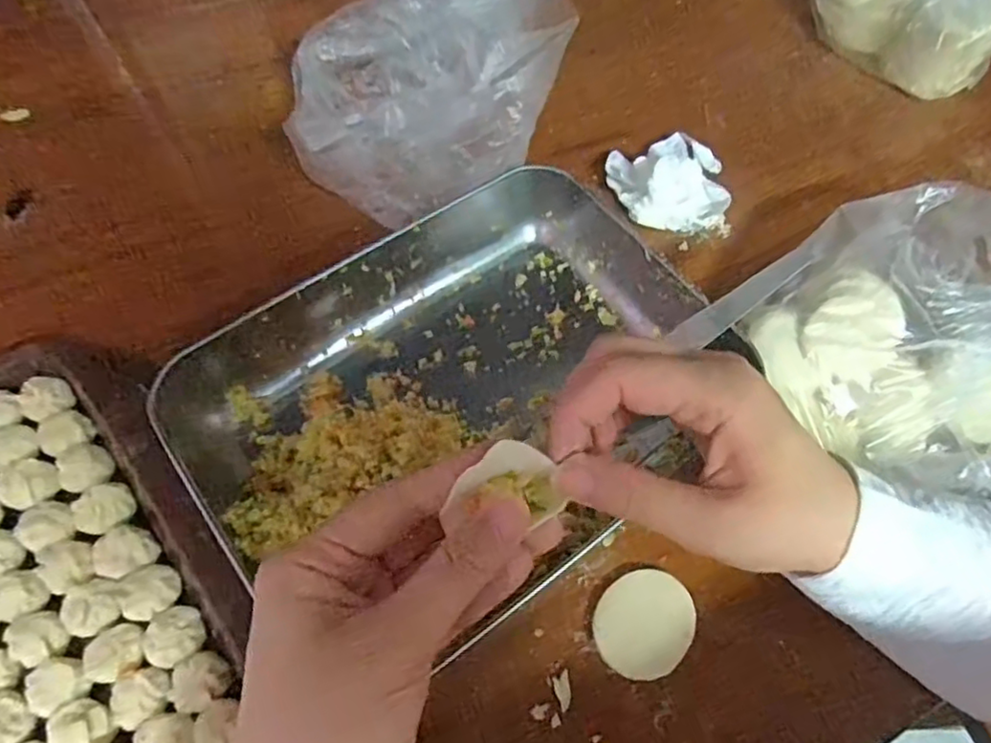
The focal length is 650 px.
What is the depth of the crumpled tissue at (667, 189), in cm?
42.8
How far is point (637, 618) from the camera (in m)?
0.297
